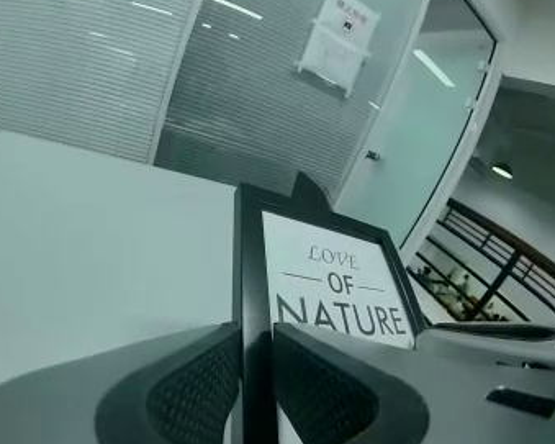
- Find a paper notice. Give the pixel, then the depth in meters.
- (334, 40), 1.09 meters
- Point (429, 69) is how far from the camera in meters?
- 1.68 meters
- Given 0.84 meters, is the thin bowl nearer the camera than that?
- thin bowl not visible
